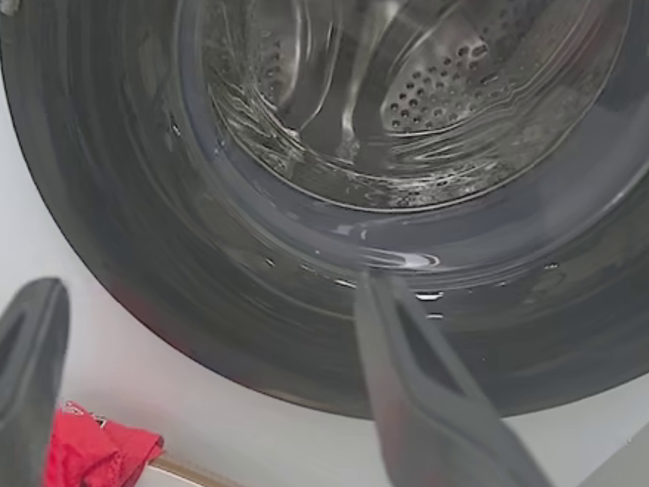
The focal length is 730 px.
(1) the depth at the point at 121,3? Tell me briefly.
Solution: The point at 121,3 is at a depth of 15.9 in.
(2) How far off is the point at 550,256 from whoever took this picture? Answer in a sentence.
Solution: From where the picture was taken, the point at 550,256 is about 19.6 in away.
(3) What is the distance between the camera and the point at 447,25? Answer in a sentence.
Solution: From the viewpoint of this photo, the point at 447,25 is 18.5 in away.
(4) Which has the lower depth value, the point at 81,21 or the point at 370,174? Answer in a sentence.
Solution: From the camera's viewpoint, the closer of the point at 81,21 and the point at 370,174 is the point at 81,21.
